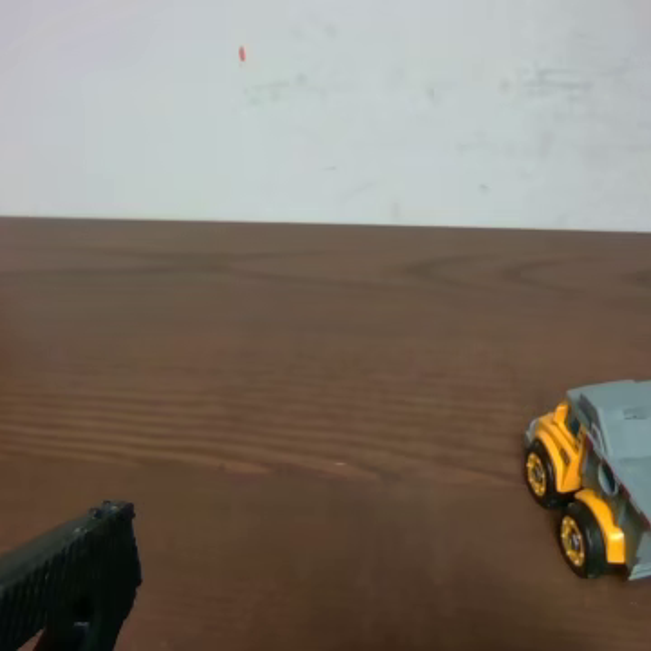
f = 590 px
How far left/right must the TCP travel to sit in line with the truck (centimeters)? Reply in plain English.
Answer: 9.1 cm right, roughly.
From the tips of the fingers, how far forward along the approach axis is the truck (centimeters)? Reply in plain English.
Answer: Still 12.5 cm.
